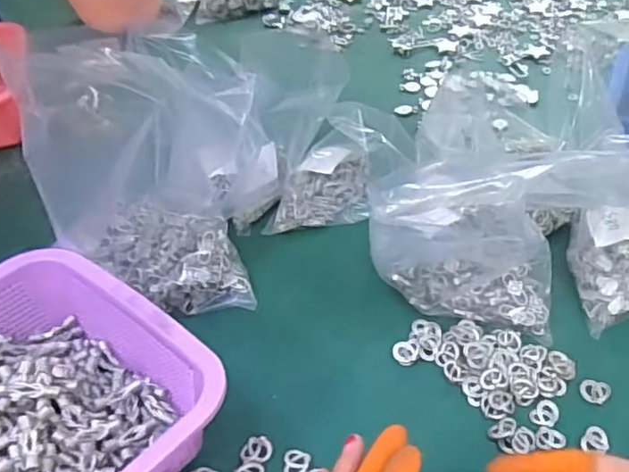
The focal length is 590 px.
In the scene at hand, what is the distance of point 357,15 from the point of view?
0.906 meters

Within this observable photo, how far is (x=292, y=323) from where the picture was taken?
51.0 cm

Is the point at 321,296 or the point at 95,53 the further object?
the point at 95,53

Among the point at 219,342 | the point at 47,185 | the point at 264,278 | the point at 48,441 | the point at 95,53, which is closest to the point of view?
the point at 48,441

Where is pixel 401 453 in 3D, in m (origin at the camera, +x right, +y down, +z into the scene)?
(0.045, 0.113, 0.295)

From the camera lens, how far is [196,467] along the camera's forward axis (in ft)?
1.379

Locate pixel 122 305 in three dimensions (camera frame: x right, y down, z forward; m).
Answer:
(-0.132, 0.050, 0.440)

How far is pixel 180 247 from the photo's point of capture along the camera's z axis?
52.8cm

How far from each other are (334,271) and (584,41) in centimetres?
53.5

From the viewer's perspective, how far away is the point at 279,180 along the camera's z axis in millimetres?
608

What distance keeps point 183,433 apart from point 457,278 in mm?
252

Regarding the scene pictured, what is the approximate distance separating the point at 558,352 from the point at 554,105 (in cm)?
36.4

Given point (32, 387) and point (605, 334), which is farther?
point (605, 334)

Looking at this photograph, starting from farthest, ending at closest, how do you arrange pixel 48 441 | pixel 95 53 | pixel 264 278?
pixel 95 53
pixel 264 278
pixel 48 441

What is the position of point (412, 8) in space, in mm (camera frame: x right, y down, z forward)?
(154, -346, 910)

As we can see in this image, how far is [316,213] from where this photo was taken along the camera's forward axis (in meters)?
0.592

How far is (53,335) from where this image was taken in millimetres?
483

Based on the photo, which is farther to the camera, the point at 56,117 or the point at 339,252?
the point at 339,252

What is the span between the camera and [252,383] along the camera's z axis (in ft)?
1.542

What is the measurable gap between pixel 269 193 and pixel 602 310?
33.7 centimetres

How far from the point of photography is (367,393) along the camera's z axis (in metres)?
0.450

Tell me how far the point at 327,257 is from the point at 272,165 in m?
0.117

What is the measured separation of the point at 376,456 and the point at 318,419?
5.24 inches
